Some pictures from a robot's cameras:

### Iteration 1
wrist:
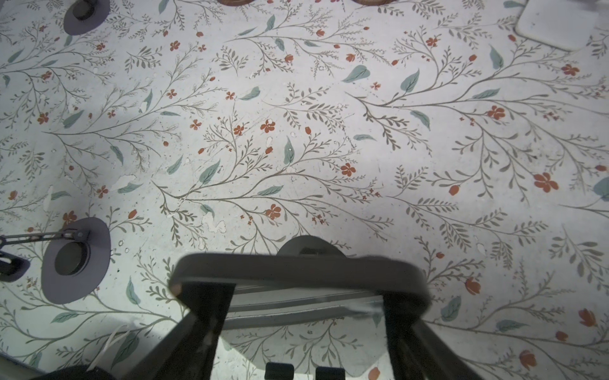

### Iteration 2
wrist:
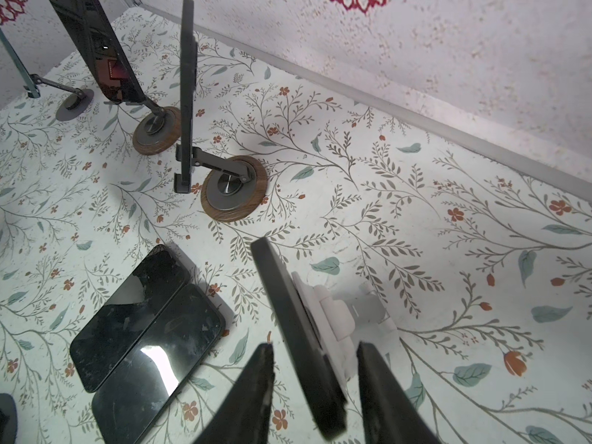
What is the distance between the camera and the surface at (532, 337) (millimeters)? roughly 191 millimeters
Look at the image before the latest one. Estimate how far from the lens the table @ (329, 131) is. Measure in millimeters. roughly 237 millimeters
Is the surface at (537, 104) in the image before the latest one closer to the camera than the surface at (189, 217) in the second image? yes
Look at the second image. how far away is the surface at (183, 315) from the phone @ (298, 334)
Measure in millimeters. roughly 238 millimeters
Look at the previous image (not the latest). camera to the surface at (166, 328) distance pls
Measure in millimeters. roughly 203 millimeters
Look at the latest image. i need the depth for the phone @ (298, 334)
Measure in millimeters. roughly 83 millimeters
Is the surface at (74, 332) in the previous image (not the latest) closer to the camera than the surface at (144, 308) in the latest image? yes
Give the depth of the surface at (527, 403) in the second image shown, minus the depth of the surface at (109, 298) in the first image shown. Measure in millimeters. -39 millimeters
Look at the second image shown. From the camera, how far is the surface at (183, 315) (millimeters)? roughly 280 millimeters
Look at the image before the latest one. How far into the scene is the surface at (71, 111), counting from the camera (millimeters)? roughly 297 millimeters
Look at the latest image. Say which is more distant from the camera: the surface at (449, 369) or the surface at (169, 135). the surface at (169, 135)
